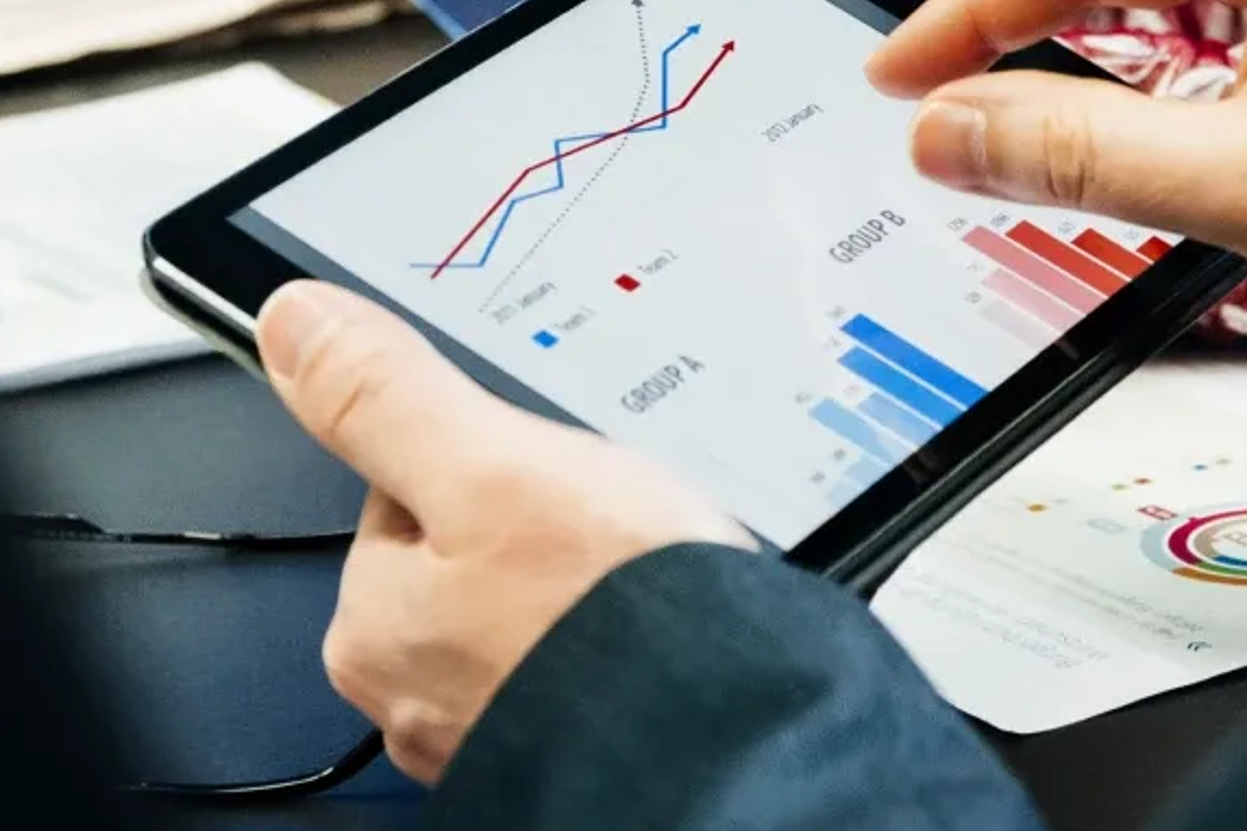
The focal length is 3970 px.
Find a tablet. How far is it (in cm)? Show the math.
Position in the image: (708, 236)
Edges: (173, 214), (1178, 333)
Apparent size = √((1178 - 173)² + (333 - 214)²) = 1012 px
Actual size ≈ 22.0 cm
Distance from the camera = focal length · actual size / apparent size = 3970 · 22.0 / 1012 = 86.3 cm
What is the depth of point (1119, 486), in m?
0.918
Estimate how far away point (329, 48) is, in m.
1.145
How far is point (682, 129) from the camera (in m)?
0.888
